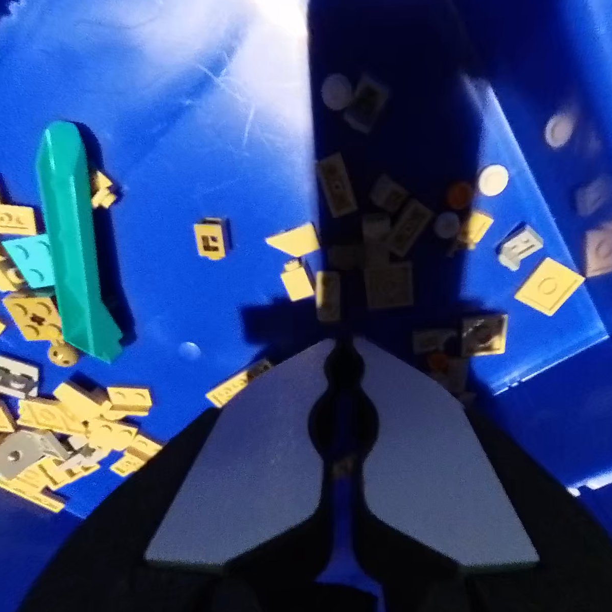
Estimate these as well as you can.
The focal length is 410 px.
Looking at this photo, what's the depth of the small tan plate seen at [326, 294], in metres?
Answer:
0.142 metres
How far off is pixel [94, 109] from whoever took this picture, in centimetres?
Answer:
12.8 centimetres
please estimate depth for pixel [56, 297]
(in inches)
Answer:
5.9 inches
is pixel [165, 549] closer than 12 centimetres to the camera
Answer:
yes
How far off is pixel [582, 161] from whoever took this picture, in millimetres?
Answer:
89 millimetres
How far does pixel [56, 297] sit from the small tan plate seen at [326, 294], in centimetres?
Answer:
9.1 centimetres
